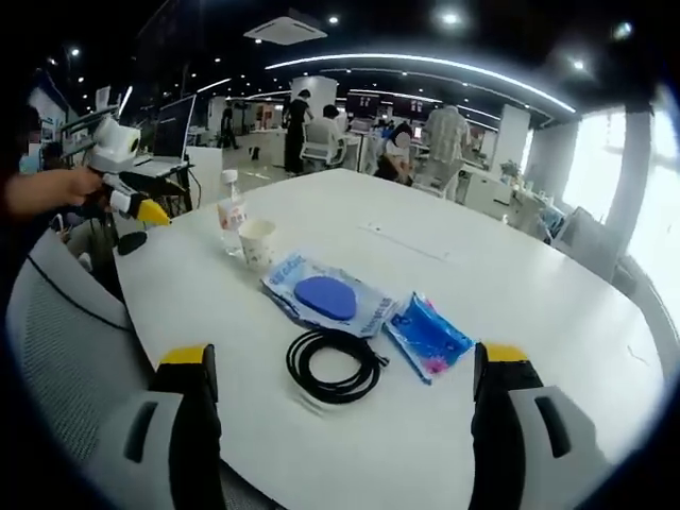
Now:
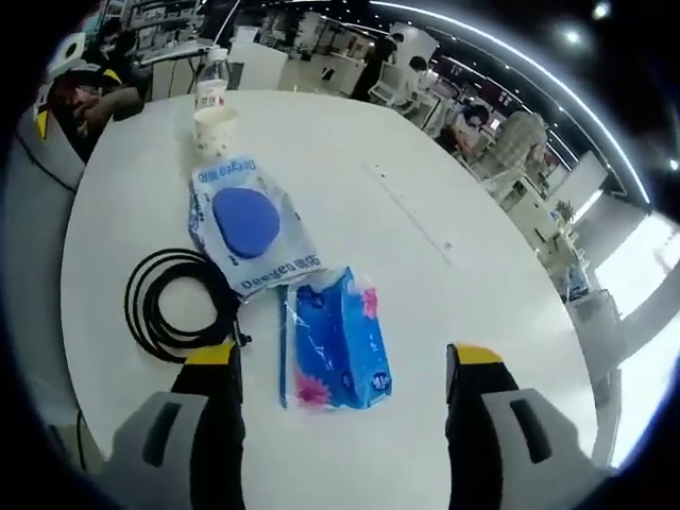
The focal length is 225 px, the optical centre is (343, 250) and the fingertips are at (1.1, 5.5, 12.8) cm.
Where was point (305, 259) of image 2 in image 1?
[383, 302]
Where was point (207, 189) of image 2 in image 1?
[285, 288]
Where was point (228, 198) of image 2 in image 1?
[306, 288]
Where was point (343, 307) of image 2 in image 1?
[425, 312]
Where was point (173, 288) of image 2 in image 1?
[316, 360]
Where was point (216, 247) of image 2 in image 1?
[325, 321]
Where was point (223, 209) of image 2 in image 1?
[310, 296]
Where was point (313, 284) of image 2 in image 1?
[399, 311]
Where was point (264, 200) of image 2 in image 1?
[329, 279]
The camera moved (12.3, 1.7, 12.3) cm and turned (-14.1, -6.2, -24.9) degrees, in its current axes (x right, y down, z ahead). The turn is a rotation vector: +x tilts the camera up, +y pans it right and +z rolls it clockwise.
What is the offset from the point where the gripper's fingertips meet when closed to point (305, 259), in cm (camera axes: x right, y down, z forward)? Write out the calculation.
In image 1: (383, 302)
Lens distortion: small
Corrected for the turn = (383, 302) rotated by (14.1, 6.2, 24.9) degrees = (392, 265)
Shift in x = 392 − 305 = 87 px
Pixels from centre = 392 − 343 = 49 px
Depth = (focal length × move right − pixels from centre × move ahead) ÷ shift = (225 × 12.3 − 49 × 12.3) ÷ 87 = (2767.5 − 602.7) ÷ 87 = 2164.8 ÷ 87 = 24.9 cm
Right of the camera = (x − centre x) × depth ÷ focal length = (305 − 343) × 24.9 ÷ 225 = -4.2 cm
Down from the camera = (y − centre y) × depth ÷ focal length = (259 − 250) × 24.9 ÷ 225 = 1.0 cm
Offset = (right, down, depth) − fingertips = (-4.2, 1.0, 24.9) − (1.1, 5.5, 12.8) = (-5.3, -4.5, 12.1) cm
Would the fingertips close on that exact spot? no
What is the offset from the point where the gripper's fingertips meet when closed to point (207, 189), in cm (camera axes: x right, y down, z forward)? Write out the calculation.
In image 1: (285, 288)
Lens distortion: too large to triangulate
Depth ≈ 25.3 cm
Right of the camera ≈ -18.1 cm
Down from the camera ≈ -8.2 cm
Offset = (right, down, depth) − fingertips = (-18.1, -8.2, 25.3) − (1.1, 5.5, 12.8) = (-19.2, -13.7, 12.5) cm
Would the fingertips close on that exact spot? no
